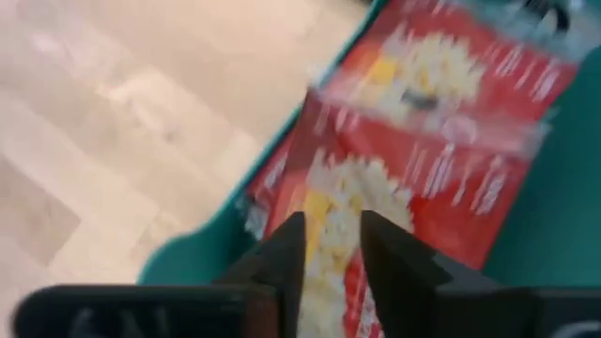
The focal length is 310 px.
**For the longest reach from an image edge to the popcorn bag seen at x=433, y=172, should the arm enter from the left or right edge?**
Left.

**If you read the photo like a line of English text, does the popcorn bag seen at x=433, y=172 come after or before the middle?**
After.

